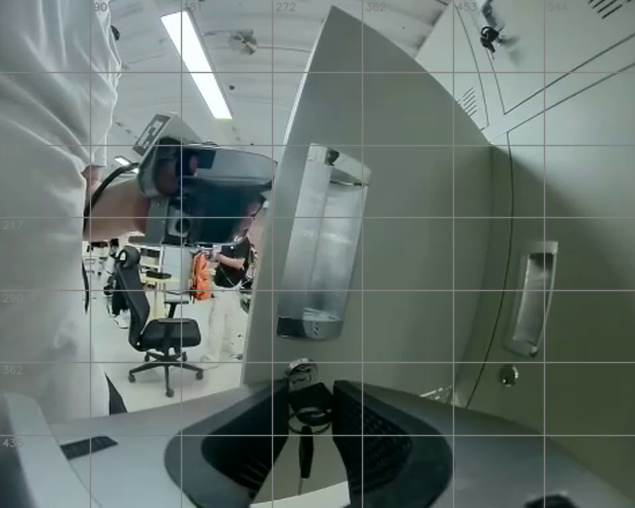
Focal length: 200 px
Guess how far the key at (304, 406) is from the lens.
9.0 cm.
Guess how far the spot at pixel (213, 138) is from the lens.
274.5 cm.
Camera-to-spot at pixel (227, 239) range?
23.4 cm.
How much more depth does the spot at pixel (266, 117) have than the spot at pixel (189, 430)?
227.6 cm.
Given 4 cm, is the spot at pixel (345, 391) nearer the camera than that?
No.
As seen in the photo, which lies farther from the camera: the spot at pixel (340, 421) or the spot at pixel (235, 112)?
The spot at pixel (235, 112).
